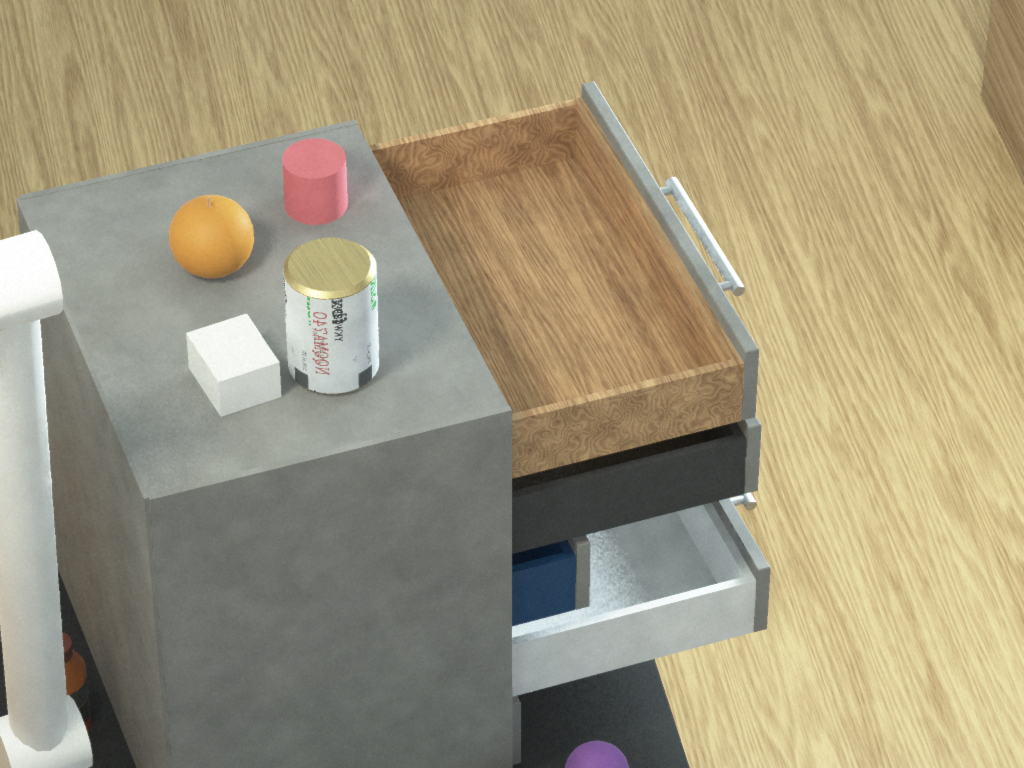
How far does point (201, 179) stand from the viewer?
3.412 m

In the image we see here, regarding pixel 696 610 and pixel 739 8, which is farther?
pixel 739 8

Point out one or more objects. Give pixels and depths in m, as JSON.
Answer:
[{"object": "box", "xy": [233, 365], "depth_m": 3.177}, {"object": "can", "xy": [331, 315], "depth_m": 3.147}]

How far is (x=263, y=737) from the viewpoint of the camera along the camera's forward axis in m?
3.343

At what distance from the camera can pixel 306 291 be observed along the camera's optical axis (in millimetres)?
3139

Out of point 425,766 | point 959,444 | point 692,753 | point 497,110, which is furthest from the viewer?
point 497,110

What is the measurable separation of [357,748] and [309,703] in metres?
0.081

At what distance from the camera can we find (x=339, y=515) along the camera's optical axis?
320.4 cm

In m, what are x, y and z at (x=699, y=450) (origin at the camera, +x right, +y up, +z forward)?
(0.156, -0.055, 3.320)

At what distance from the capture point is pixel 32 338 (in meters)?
2.941

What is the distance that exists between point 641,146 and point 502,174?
65.80 inches

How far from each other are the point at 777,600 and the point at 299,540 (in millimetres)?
1468

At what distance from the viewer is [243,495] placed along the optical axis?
3.152 metres

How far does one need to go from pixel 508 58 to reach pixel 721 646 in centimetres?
112.0

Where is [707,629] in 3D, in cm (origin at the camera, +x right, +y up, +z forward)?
(17.0, -21.4, 347.1)

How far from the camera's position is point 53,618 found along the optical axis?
317.8 centimetres

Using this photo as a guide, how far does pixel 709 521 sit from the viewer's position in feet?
11.531

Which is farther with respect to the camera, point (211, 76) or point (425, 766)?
point (211, 76)
